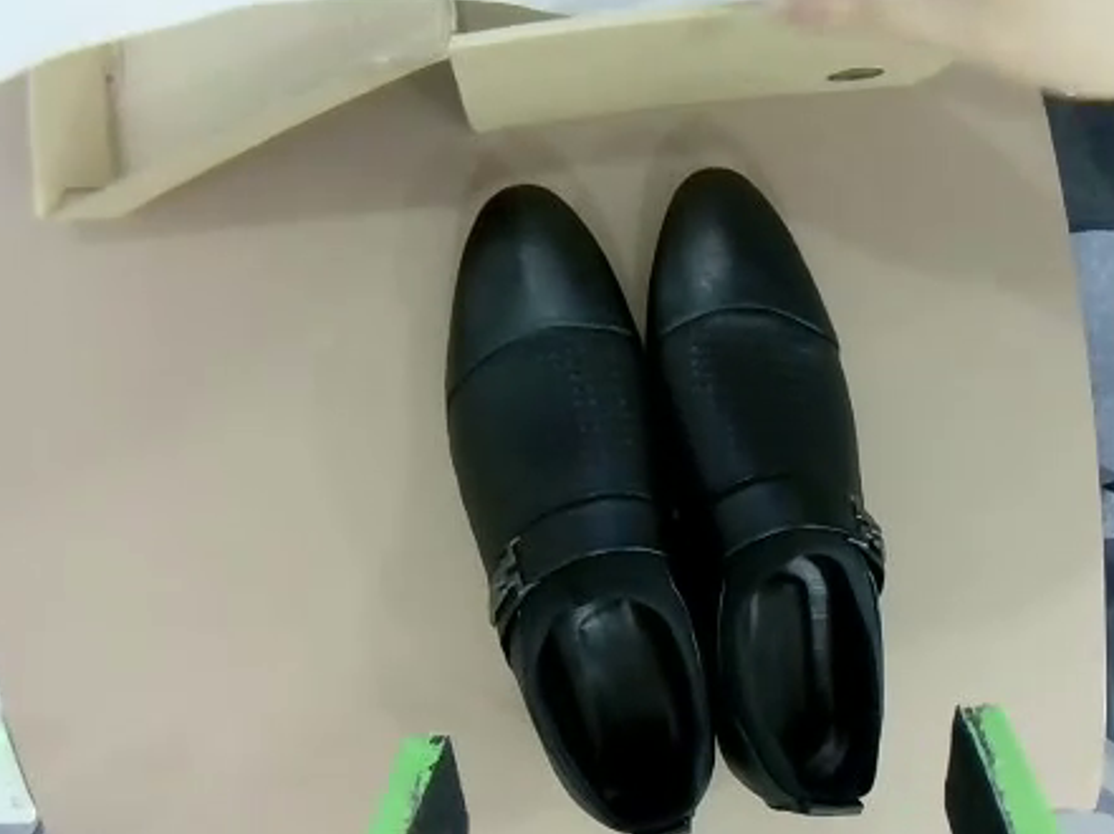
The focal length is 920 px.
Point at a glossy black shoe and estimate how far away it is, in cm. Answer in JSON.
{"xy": [779, 542], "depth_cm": 31.1}
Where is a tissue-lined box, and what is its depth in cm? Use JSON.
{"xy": [135, 114], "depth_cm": 38.1}
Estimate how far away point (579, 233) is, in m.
0.372
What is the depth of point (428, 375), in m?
0.394
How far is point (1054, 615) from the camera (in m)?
0.409
